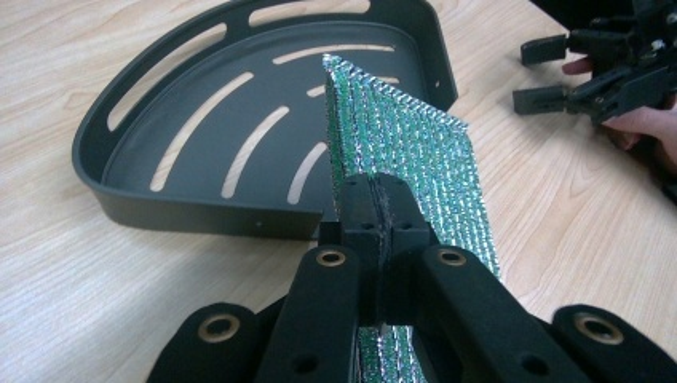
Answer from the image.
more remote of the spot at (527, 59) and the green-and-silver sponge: spot at (527, 59)
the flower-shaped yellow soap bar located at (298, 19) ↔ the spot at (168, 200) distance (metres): Not in the image.
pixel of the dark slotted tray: (198, 120)
